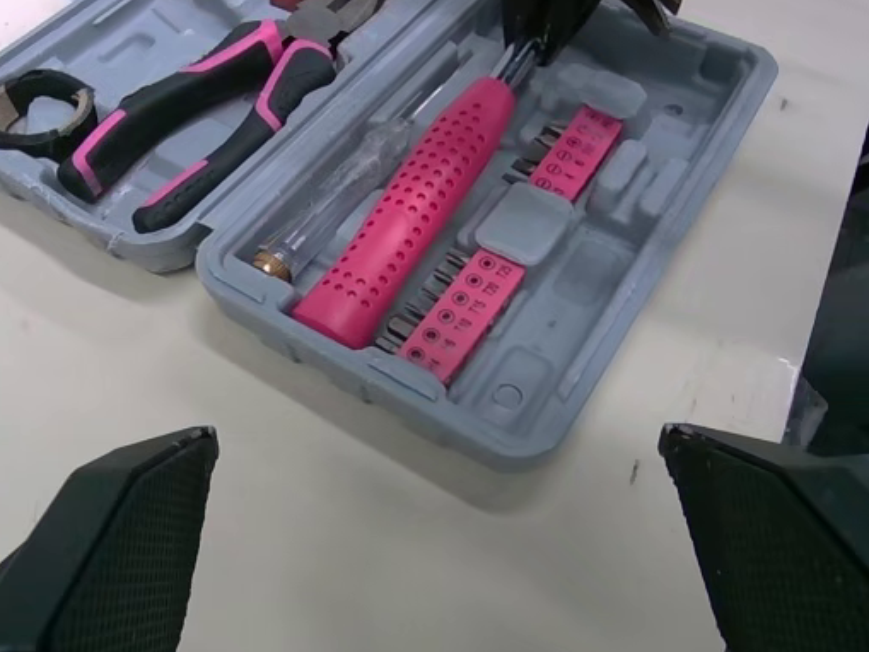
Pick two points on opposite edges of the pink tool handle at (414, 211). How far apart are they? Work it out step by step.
Physical size ~ 2.1 cm
Edges: (386, 190), (440, 230)
Size in the image = sqrt((440 - 386)**2 + (230 - 190)**2) = 67 px
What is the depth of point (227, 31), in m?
0.265
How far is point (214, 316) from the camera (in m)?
0.208
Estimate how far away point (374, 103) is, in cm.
23.3
